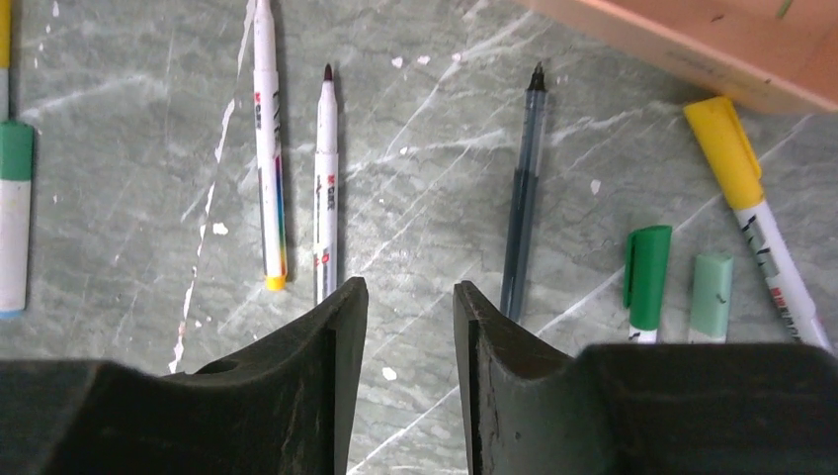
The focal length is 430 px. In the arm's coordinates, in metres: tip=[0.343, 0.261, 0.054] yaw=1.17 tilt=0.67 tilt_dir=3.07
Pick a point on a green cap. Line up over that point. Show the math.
Green cap: pixel (647, 246)
Spot straight below the gripper: (438, 253)
Gap right in the picture ≈ 0.082 m
Gap up in the picture ≈ 0.011 m
Picture right, in the arm's axes = (cos(yaw), sin(yaw)) = (cos(1.17), sin(1.17)) = (0.390, 0.921)
Picture up, in the arm's axes = (-sin(yaw), cos(yaw)) = (-0.921, 0.390)
Move = gap right × picture right + gap up × picture up = 0.082 × (0.390, 0.921) + 0.011 × (-0.921, 0.390) = (0.022, 0.080) m
New position = tip + move = (0.343, 0.261) + (0.022, 0.080) = (0.365, 0.341) m
Distance to move = √(0.022² + 0.080²) = 0.083 m
Lined up already (within 0.02 m)? 0.083 ≥ 0.02, so no
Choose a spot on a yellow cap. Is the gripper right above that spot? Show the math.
Yellow cap: pixel (711, 114)
Spot straight below the gripper: (438, 253)
Gap right in the picture ≈ 0.096 m
Gap up in the picture ≈ 0.058 m
Picture right, in the arm's axes = (cos(yaw), sin(yaw)) = (cos(1.17), sin(1.17)) = (0.390, 0.921)
Picture up, in the arm's axes = (-sin(yaw), cos(yaw)) = (-0.921, 0.390)
Move = gap right × picture right + gap up × picture up = 0.096 × (0.390, 0.921) + 0.058 × (-0.921, 0.390) = (-0.016, 0.111) m
New position = tip + move = (0.343, 0.261) + (-0.016, 0.111) = (0.327, 0.372) m
Distance to move = √((-0.016)² + 0.111²) = 0.112 m
Lined up (within 0.02 m)? 0.112 ≥ 0.02, so no
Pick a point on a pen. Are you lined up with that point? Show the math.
Pen: pixel (522, 208)
Spot straight below the gripper: (438, 253)
Gap right in the picture ≈ 0.035 m
Gap up in the picture ≈ 0.022 m
Picture right, in the arm's axes = (cos(yaw), sin(yaw)) = (cos(1.17), sin(1.17)) = (0.390, 0.921)
Picture up, in the arm's axes = (-sin(yaw), cos(yaw)) = (-0.921, 0.390)
Move = gap right × picture right + gap up × picture up = 0.035 × (0.390, 0.921) + 0.022 × (-0.921, 0.390) = (-0.007, 0.041) m
New position = tip + move = (0.343, 0.261) + (-0.007, 0.041) = (0.336, 0.302) m
Distance to move = √((-0.007)² + 0.041²) = 0.042 m
Lined up (within 0.02 m)? 0.042 ≥ 0.02, so no
